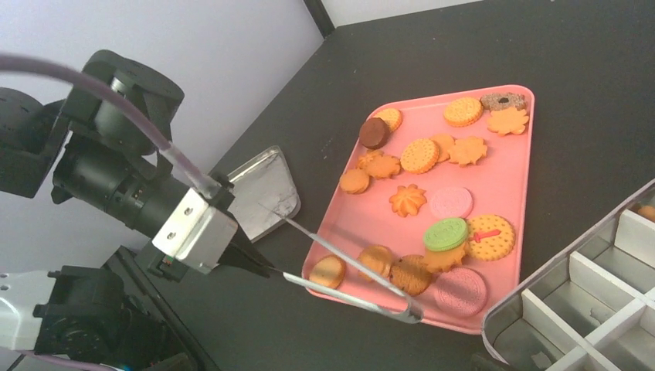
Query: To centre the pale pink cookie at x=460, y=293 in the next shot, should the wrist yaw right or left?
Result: right
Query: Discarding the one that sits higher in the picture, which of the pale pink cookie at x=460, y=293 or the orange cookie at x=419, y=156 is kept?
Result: the pale pink cookie
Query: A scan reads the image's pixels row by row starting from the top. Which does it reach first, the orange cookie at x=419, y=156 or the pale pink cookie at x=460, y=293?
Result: the orange cookie
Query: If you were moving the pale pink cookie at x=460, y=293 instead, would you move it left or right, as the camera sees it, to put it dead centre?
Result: left
